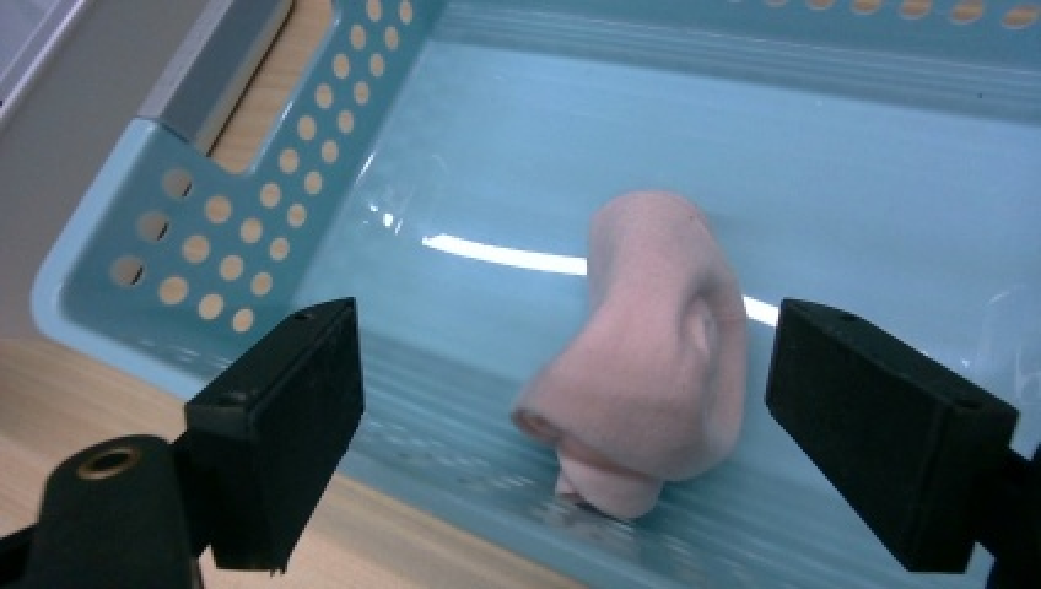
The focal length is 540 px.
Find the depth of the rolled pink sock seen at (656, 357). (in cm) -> 12.7 cm
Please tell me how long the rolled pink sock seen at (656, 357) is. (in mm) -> 87 mm
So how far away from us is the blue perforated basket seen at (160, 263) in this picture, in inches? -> 6.5 in
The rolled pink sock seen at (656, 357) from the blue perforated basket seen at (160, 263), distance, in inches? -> 6.0 in
